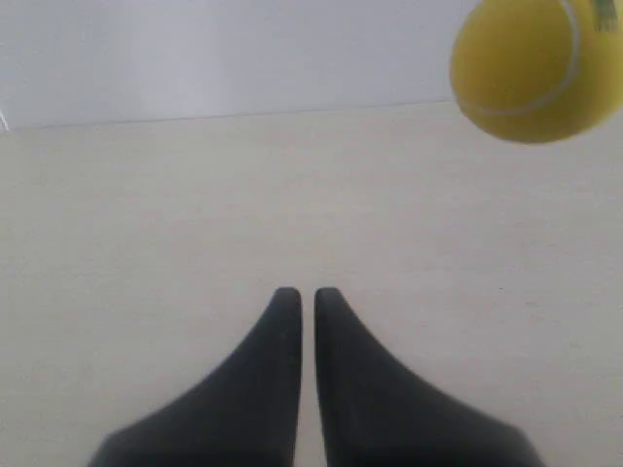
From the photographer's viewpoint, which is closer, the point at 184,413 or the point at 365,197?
the point at 184,413

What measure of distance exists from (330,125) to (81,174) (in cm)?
27.9

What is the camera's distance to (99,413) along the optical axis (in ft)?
0.962

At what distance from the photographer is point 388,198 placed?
449mm

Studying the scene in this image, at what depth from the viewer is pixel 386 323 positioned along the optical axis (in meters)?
0.336

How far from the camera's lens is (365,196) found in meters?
0.455

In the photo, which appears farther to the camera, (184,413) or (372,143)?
(372,143)

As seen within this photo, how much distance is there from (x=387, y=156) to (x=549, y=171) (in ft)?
0.518

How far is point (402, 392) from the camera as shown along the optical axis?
6.7 centimetres

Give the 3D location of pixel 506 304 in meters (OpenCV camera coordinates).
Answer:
(0.141, 0.066, 0.344)

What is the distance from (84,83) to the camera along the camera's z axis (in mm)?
546

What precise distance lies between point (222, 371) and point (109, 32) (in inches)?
20.59

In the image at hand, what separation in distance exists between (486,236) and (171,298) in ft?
0.851

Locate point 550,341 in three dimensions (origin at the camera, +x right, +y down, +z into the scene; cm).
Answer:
(15.8, 8.5, 31.8)

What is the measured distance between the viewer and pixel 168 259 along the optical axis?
0.400m

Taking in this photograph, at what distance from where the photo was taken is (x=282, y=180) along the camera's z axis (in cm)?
48.2

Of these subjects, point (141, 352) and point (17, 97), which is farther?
point (17, 97)
